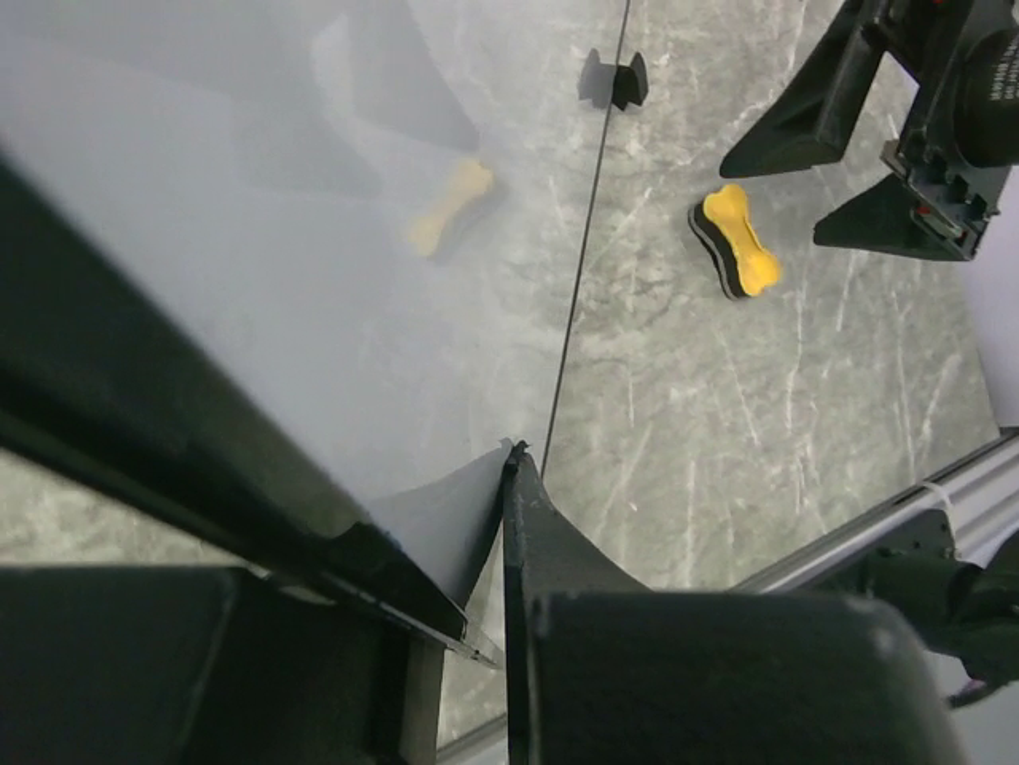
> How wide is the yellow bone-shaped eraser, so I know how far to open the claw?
3.3 centimetres
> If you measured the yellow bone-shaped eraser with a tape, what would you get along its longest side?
7.4 centimetres
